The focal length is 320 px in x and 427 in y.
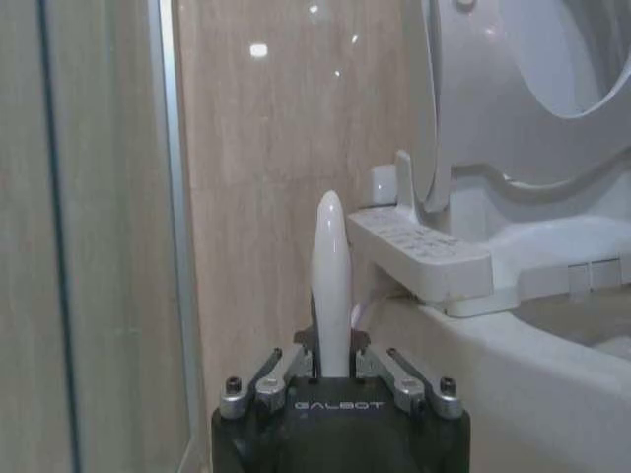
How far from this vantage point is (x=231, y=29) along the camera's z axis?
2.347ft

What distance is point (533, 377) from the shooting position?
0.880ft

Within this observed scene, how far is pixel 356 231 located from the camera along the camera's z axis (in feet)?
1.520

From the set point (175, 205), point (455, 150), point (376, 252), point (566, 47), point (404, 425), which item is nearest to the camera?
point (404, 425)

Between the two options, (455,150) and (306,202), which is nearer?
(455,150)

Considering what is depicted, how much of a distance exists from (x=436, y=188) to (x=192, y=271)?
0.499 metres

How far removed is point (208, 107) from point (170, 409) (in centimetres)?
48.4

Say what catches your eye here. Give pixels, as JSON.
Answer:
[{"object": "toilet brush", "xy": [331, 285]}]

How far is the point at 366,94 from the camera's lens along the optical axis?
2.486 ft

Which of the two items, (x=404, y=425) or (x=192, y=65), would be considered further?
(x=192, y=65)

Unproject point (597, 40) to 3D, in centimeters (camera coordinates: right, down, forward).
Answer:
(45.0, -24.4, 51.4)

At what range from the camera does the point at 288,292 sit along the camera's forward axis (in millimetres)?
723

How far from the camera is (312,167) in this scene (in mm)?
738

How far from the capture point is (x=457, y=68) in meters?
0.398

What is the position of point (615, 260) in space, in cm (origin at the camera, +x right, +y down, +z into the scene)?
(40.1, 1.9, 43.0)

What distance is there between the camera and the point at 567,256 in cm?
42.7

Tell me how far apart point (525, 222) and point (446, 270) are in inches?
11.64

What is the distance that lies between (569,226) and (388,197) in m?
0.273
